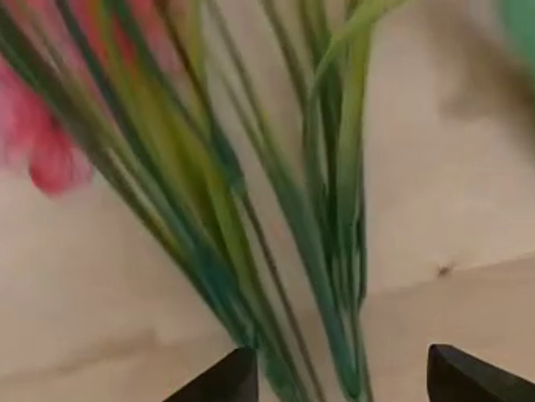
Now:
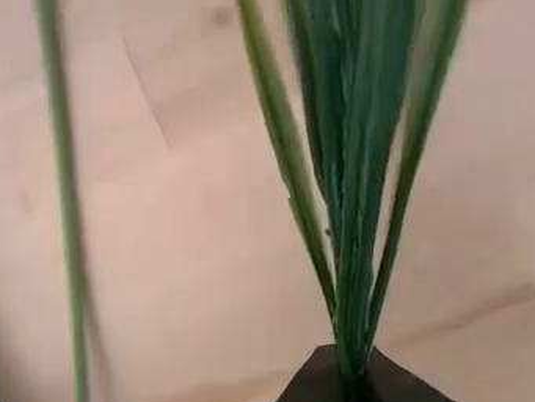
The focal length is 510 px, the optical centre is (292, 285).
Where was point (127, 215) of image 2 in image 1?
out of view
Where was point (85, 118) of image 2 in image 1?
out of view
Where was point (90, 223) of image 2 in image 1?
out of view
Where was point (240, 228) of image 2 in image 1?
out of view
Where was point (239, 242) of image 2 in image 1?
out of view
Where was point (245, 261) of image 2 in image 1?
out of view
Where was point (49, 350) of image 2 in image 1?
out of view
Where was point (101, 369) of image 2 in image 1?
out of view
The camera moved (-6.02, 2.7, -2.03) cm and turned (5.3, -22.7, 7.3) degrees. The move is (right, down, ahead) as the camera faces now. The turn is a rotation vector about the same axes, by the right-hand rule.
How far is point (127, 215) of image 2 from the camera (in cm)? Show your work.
Match in image 1: out of view, so can't triangulate
Depth ≈ 19.6 cm
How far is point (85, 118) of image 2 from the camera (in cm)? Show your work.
Match in image 1: out of view, so can't triangulate
Depth ≈ 19.3 cm
